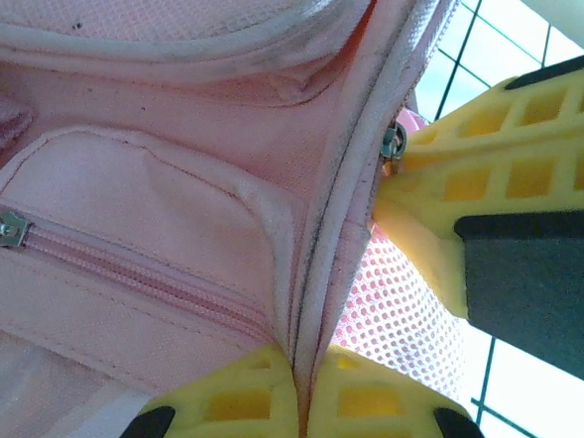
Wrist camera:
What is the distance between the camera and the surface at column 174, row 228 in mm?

It's 105 mm away.

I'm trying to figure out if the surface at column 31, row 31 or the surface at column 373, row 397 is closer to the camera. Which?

The surface at column 373, row 397 is nearer the lens.

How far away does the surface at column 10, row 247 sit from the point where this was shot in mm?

I'd estimate 109 mm.

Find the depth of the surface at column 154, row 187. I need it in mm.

Estimated at 109 mm.

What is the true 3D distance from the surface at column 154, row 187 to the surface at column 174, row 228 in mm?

Around 14 mm, point to point.

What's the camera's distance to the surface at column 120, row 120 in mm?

The camera is 115 mm from the surface at column 120, row 120.

